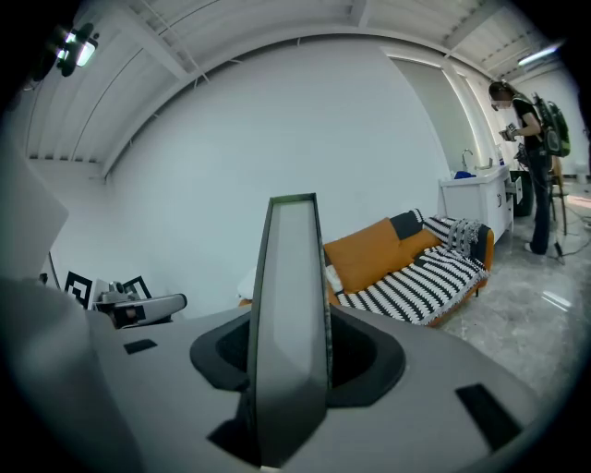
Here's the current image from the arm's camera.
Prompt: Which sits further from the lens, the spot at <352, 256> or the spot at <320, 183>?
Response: The spot at <320, 183>.

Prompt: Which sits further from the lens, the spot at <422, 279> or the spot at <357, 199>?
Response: The spot at <357, 199>.

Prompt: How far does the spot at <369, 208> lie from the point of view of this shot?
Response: Roughly 40.1 inches.

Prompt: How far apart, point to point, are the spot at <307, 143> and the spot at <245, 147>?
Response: Roughly 19.4 inches.

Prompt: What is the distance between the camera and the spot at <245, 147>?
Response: Roughly 38.5 inches.

